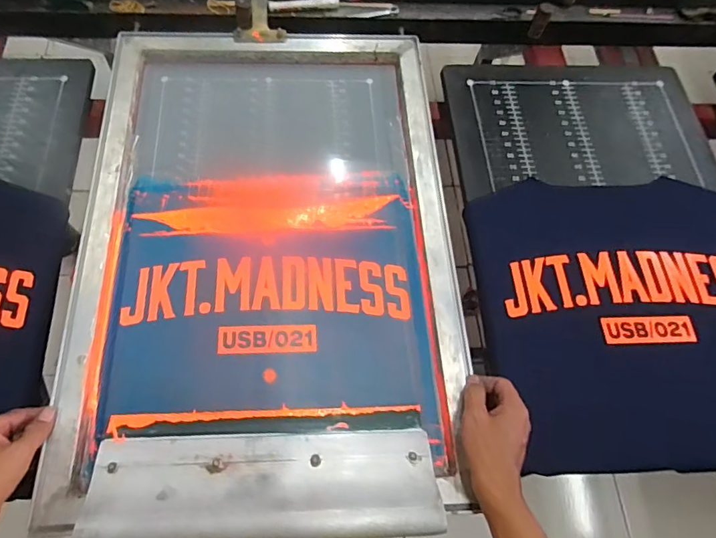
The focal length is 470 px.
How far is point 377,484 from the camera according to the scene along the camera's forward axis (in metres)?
0.490

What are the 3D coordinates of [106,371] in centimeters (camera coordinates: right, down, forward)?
(-29.2, 11.9, 52.6)

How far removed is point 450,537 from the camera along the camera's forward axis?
1.176m

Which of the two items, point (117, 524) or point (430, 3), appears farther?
point (430, 3)

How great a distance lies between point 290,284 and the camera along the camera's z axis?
0.591 metres

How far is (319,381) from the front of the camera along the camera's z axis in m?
0.557

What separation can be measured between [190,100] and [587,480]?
133.3 centimetres

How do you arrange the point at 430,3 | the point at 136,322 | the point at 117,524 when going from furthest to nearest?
the point at 430,3, the point at 136,322, the point at 117,524

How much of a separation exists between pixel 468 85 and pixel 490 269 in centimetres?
30.7

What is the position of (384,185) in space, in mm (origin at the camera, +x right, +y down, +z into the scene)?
(36, -117, 654)

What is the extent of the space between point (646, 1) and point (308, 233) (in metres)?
0.720

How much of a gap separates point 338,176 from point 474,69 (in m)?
0.303

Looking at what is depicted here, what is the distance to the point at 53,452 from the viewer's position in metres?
0.468

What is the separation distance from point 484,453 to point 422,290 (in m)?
0.200

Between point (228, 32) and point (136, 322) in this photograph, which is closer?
point (136, 322)

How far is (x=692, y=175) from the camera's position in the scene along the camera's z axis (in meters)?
0.719

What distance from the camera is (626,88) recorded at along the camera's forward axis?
77.0 cm

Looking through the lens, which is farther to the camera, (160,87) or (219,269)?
(160,87)

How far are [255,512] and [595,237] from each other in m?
0.552

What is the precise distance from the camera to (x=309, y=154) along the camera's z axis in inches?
26.03

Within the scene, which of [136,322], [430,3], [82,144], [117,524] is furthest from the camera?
[430,3]

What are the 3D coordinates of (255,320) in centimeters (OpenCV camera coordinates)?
(-12.8, 6.3, 57.1)

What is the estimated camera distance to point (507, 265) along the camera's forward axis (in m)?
0.640
